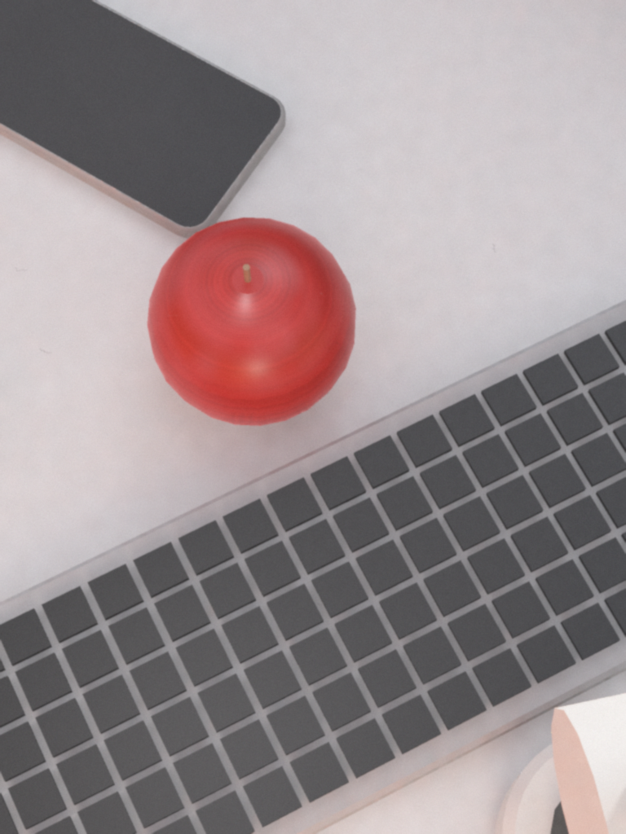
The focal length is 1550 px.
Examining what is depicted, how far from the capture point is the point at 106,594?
1.918 ft

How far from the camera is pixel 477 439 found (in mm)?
609

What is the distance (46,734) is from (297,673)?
9.5 centimetres

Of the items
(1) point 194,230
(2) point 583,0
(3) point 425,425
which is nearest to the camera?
(3) point 425,425

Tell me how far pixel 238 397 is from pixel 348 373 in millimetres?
74

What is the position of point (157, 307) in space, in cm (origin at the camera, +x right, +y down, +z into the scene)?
(-5.8, -4.1, 58.2)

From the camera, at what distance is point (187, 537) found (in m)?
0.593

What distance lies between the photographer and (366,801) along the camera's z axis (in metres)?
0.561

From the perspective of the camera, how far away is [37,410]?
630 millimetres

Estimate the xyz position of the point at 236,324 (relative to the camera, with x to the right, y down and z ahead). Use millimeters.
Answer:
(-28, -34, 564)

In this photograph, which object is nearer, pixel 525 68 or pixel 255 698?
pixel 255 698

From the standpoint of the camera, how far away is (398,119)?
2.221 feet

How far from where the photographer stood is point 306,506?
59.6 centimetres

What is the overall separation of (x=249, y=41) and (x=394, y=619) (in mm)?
275

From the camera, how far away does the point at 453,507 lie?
0.599 meters

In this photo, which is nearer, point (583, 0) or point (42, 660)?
point (42, 660)

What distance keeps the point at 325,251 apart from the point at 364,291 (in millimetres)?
60
